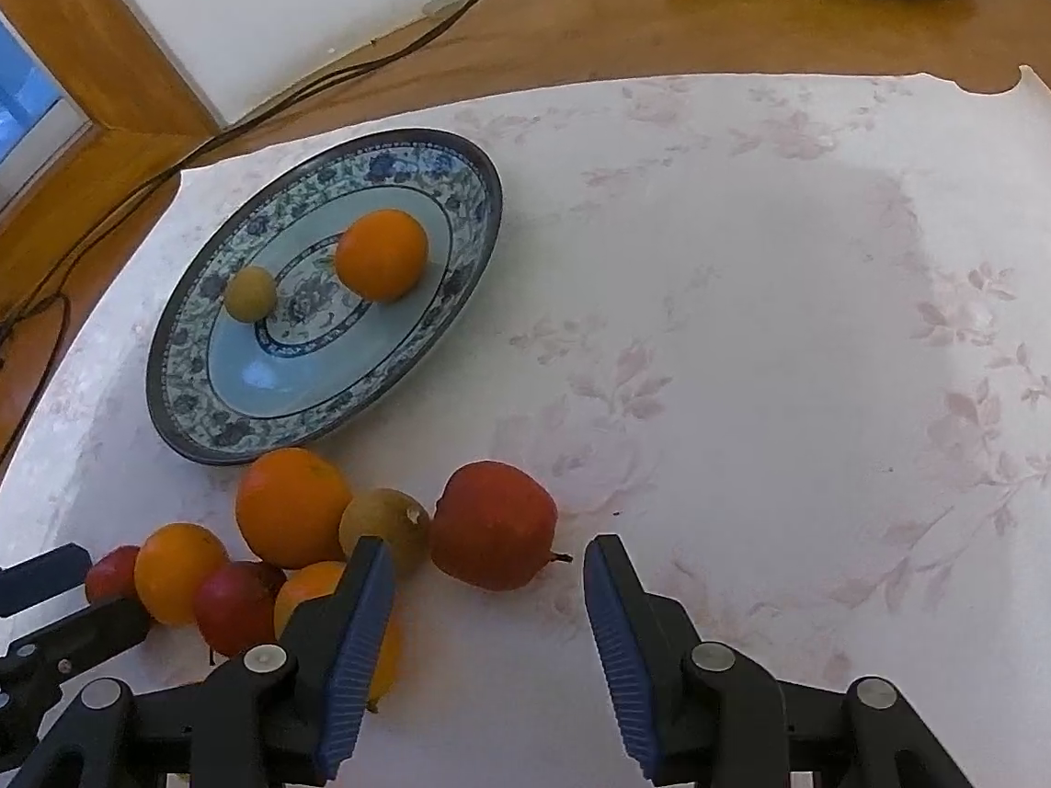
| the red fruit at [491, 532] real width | 28 mm |
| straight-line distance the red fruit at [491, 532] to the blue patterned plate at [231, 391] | 143 mm |
